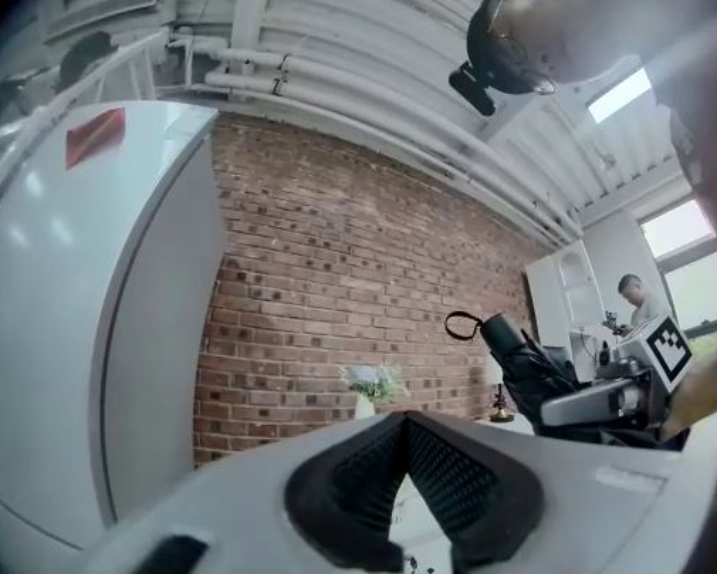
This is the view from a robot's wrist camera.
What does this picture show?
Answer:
A fisheye view from a gripper in a room with a brick wall, white pipes along the ceiling, a folded black umbrella, flowers in a vase and people nearby.
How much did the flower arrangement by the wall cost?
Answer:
The photo can't tell.
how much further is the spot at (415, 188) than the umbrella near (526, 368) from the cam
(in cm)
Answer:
125.9 cm
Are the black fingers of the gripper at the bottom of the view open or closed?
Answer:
Closed, with the tips touching.
